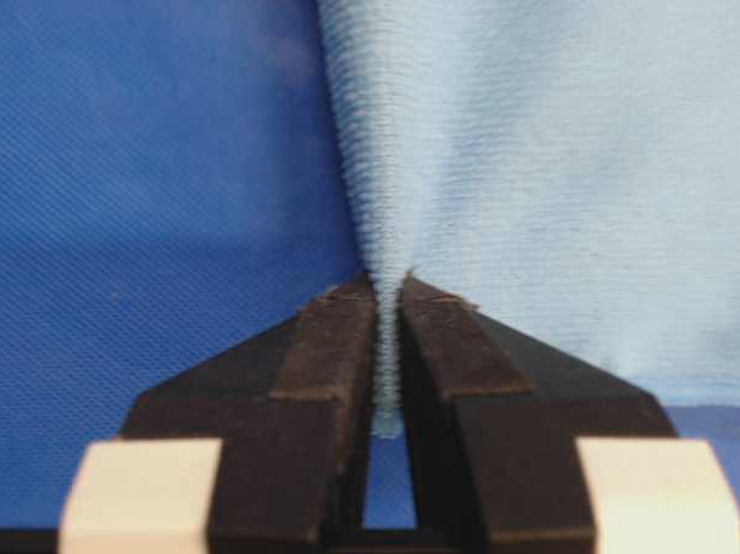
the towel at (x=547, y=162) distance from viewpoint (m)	0.174
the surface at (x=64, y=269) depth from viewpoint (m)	0.157
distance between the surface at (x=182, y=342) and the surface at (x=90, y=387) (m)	0.021
